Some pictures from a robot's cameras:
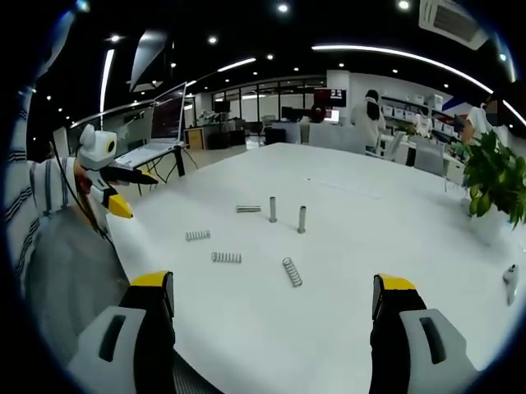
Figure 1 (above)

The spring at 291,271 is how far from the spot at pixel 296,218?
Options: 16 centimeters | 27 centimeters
16 centimeters
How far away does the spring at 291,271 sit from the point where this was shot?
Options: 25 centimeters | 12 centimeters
25 centimeters
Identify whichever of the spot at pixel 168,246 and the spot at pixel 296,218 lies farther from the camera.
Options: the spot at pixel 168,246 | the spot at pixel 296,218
the spot at pixel 296,218
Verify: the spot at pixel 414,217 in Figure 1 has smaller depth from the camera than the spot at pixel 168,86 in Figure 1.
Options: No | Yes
Yes
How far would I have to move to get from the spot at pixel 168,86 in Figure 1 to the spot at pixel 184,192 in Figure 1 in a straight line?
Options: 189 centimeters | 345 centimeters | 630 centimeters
630 centimeters
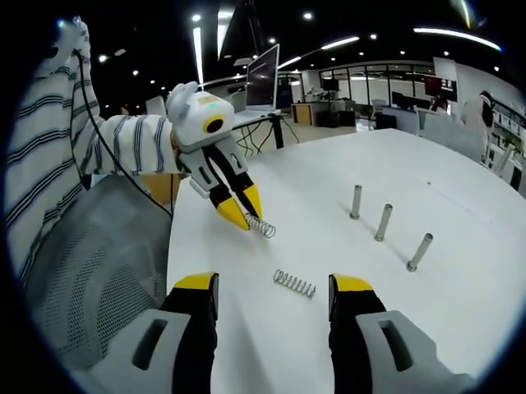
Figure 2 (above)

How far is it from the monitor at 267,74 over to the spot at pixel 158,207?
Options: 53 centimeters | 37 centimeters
53 centimeters
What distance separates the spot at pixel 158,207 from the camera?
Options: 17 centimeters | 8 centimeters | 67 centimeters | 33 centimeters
33 centimeters
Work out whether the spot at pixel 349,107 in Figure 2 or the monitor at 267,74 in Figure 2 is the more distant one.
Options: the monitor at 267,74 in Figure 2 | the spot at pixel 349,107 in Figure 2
the spot at pixel 349,107 in Figure 2
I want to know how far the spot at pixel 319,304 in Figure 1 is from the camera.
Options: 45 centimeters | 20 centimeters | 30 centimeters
20 centimeters
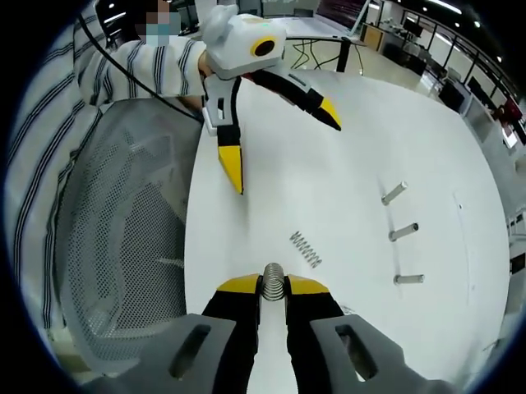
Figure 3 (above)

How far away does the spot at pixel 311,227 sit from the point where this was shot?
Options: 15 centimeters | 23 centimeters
23 centimeters
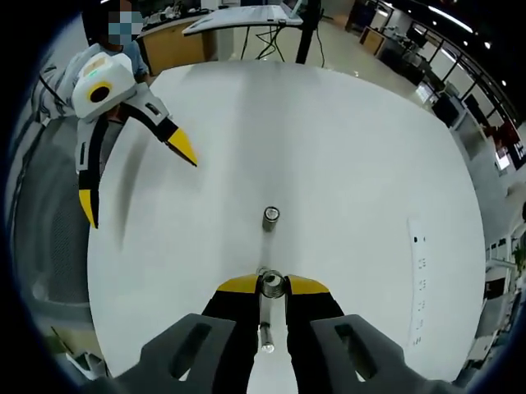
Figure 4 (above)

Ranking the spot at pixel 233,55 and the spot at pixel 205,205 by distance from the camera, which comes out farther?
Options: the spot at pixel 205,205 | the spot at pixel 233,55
the spot at pixel 233,55
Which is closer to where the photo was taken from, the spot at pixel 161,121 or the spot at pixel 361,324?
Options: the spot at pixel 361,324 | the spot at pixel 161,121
the spot at pixel 361,324
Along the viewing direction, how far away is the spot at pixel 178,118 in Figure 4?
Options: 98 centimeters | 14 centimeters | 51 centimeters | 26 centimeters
26 centimeters
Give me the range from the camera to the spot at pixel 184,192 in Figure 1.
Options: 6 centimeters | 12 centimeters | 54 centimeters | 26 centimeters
54 centimeters
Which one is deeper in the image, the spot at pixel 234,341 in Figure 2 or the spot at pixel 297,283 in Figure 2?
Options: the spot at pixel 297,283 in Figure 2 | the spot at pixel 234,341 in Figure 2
the spot at pixel 297,283 in Figure 2
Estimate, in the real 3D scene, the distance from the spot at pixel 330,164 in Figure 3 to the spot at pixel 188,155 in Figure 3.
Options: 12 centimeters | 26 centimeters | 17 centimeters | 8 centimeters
26 centimeters
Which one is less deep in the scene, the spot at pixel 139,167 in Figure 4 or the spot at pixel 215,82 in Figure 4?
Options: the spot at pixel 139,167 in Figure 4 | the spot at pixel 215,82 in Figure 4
the spot at pixel 139,167 in Figure 4
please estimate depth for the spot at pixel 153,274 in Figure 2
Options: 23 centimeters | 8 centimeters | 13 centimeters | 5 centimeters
23 centimeters
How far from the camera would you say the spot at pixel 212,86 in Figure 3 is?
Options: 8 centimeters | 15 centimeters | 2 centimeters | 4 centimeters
15 centimeters
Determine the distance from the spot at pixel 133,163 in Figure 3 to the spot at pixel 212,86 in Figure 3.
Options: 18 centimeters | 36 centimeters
18 centimeters
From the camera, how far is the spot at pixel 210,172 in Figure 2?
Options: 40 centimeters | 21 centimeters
21 centimeters
